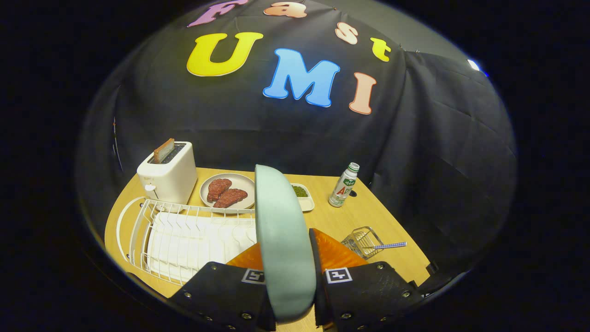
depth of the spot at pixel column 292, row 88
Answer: approx. 23.6 in
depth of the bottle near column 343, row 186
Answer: approx. 20.3 in
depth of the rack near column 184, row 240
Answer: approx. 10.1 in
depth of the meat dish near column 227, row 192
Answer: approx. 18.1 in
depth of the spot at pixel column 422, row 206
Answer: approx. 27.1 in
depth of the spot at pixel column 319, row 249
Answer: approx. 3.7 in
